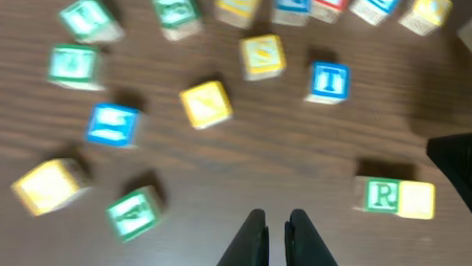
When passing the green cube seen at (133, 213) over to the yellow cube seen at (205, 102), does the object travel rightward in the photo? Yes
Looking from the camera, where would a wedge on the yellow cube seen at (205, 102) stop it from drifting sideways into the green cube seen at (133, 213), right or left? Left
